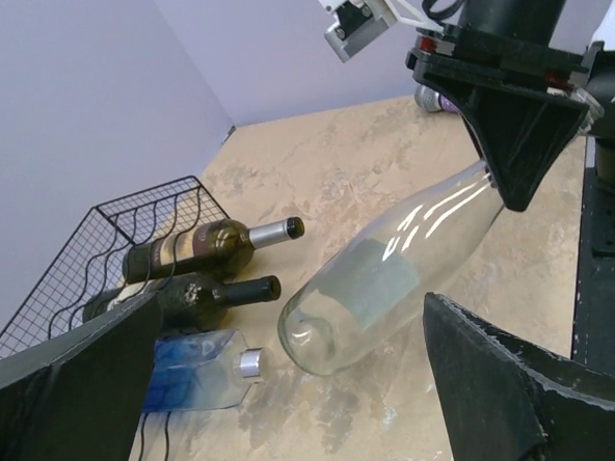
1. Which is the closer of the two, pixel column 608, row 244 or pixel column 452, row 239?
pixel column 452, row 239
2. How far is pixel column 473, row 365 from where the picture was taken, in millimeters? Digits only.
103
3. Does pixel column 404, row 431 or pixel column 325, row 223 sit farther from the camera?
pixel column 325, row 223
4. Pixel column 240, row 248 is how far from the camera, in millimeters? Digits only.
599
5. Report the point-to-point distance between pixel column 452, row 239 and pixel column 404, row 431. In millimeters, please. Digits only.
183
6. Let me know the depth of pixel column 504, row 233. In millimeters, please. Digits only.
486
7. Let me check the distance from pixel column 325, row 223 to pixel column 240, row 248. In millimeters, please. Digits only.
127
